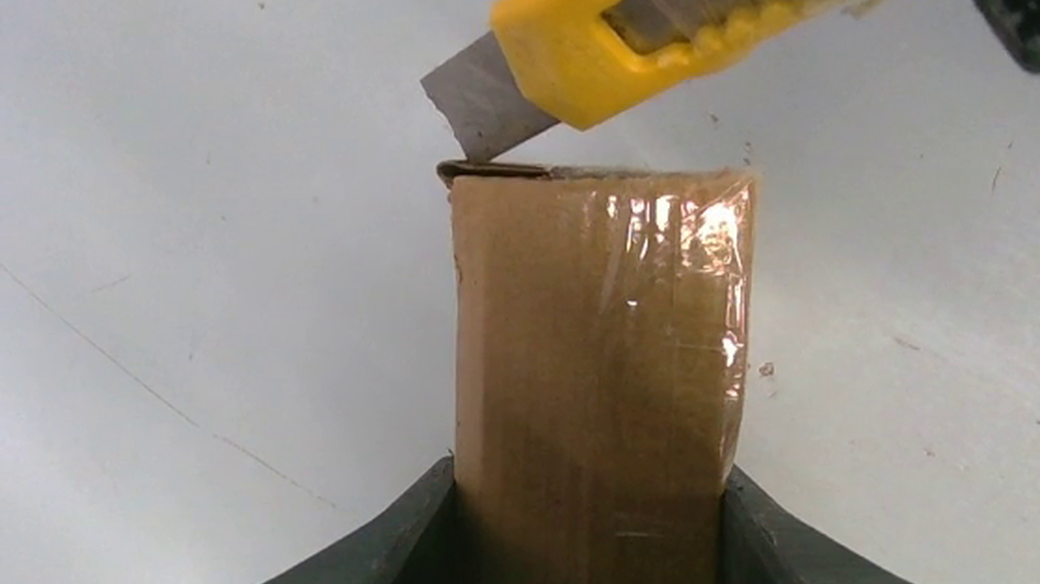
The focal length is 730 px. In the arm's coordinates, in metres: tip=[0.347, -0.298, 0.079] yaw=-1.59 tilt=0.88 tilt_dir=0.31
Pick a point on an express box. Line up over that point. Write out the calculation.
Express box: pixel (596, 359)
Going straight down, the gripper lands at: (592, 469)
Offset right in the picture: about 0.012 m
Offset up in the picture: about 0.023 m
Picture right, in the arm's axes = (cos(yaw), sin(yaw)) = (cos(-1.59), sin(-1.59)) = (-0.019, -1.000)
Picture up, in the arm's axes = (-sin(yaw), cos(yaw)) = (1.000, -0.019)
Move = offset right * picture right + offset up * picture up = 0.012 * (-0.019, -1.000) + 0.023 * (1.000, -0.019) = (0.023, -0.012) m
Target = tip + move = (0.347, -0.298) + (0.023, -0.012) = (0.370, -0.310) m
Distance to move = sqrt(0.023^2 + (-0.012)^2) = 0.026 m
Lined up before moving (within 0.02 m)? 0.026 >= 0.02, so no
